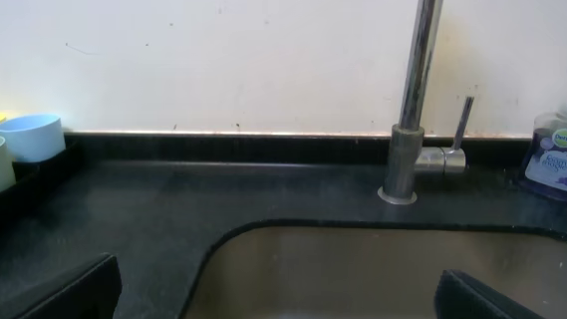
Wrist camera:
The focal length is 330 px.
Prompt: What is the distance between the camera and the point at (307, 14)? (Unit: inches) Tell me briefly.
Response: The point at (307, 14) is at a depth of 17.2 in.

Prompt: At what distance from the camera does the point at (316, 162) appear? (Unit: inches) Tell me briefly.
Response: The point at (316, 162) appears at a camera distance of 19.6 in.

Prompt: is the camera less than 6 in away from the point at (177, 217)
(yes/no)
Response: no

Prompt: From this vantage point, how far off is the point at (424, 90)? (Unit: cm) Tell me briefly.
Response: The point at (424, 90) has a depth from the camera of 36.5 cm.

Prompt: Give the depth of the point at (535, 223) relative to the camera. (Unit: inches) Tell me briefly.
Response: In this image, the depth of the point at (535, 223) is roughly 14.3 in.

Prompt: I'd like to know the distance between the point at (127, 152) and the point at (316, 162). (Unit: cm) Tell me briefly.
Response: The estimated distance from the point at (316, 162) to the point at (127, 152) is 29.9 cm.

